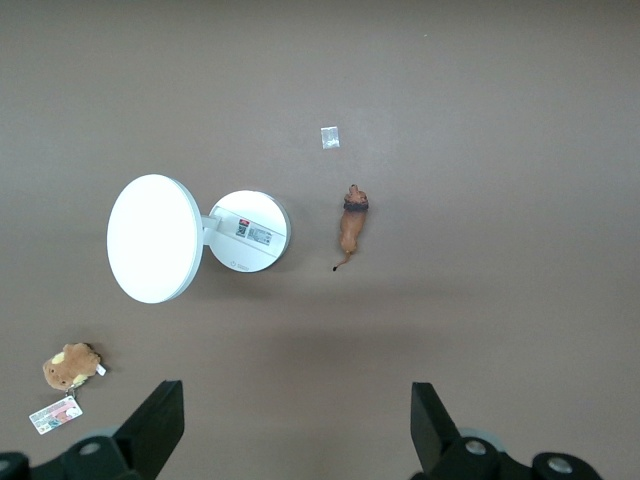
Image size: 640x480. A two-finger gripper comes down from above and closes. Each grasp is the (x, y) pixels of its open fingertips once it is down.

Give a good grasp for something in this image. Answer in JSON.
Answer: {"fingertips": [[333, 216], [375, 215]]}

